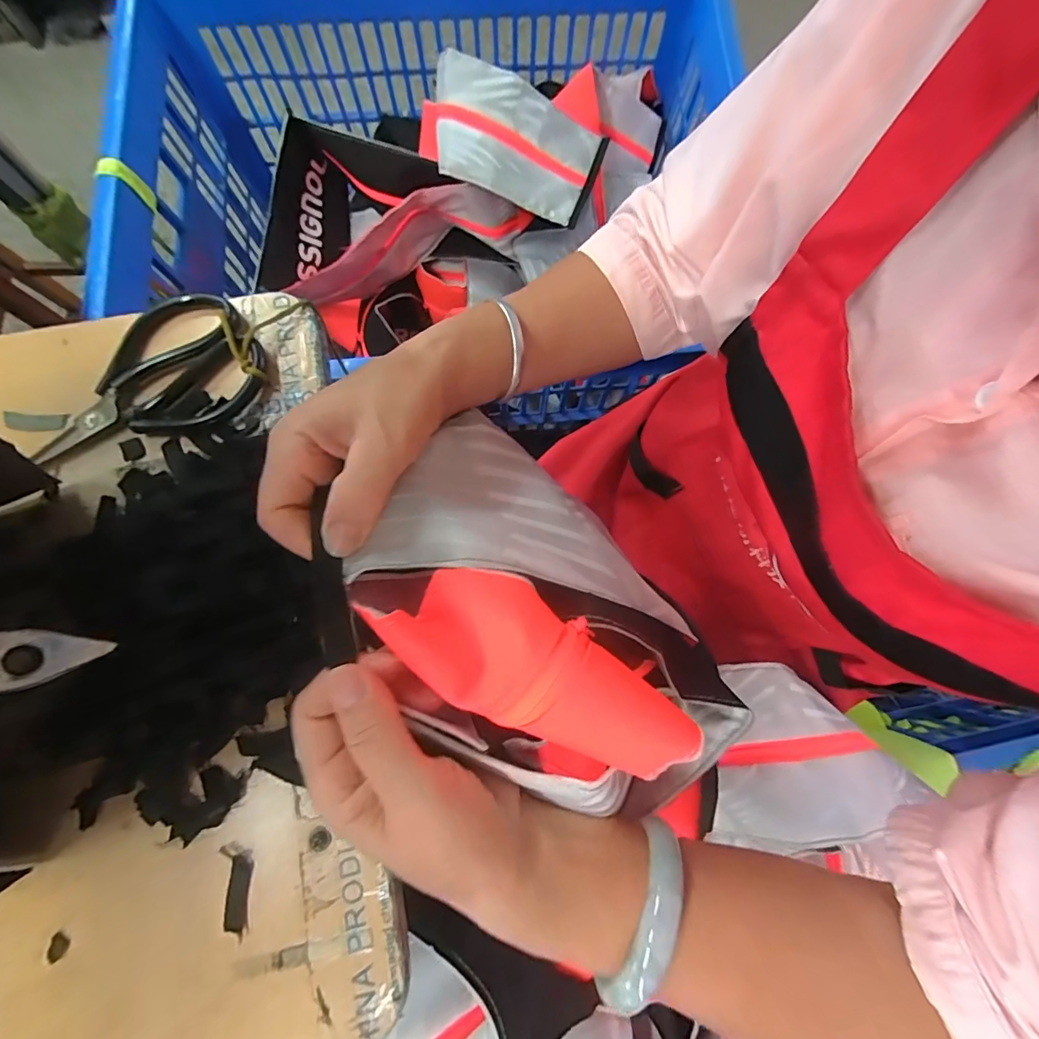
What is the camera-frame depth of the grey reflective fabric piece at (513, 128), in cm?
59.6
